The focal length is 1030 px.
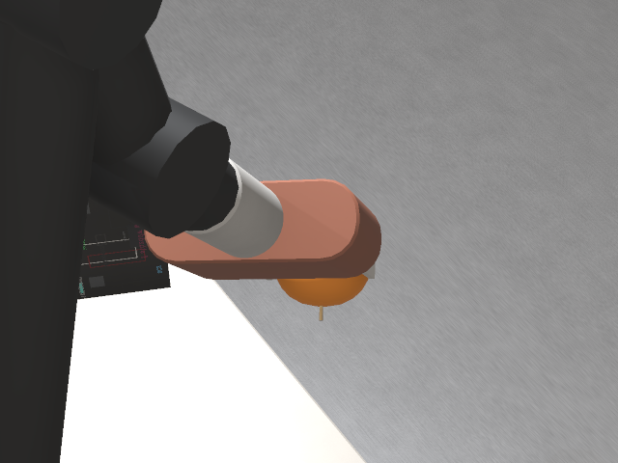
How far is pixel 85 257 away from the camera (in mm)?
774

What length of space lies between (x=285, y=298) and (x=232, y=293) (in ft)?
0.286

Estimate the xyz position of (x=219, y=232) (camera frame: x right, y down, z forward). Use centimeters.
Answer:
(-4.3, 0.1, 49.9)

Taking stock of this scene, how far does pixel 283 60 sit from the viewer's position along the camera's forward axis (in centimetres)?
206.5

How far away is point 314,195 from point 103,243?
0.851ft

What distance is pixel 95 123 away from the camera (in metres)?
0.377

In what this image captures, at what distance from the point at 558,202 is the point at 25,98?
5.206 feet

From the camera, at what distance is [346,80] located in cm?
203.2

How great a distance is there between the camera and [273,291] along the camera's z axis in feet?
5.560

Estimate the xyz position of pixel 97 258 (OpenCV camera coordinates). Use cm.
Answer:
(-15.8, 2.0, 77.7)

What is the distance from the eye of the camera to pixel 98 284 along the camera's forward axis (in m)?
0.801

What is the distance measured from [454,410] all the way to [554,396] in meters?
0.160

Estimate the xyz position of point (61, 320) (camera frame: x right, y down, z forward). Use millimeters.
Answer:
(-99, 36, 415)

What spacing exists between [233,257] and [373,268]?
15.9 centimetres

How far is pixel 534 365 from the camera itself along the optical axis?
1.617 meters

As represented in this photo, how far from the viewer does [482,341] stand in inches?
64.65

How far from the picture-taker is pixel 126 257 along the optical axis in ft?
2.568
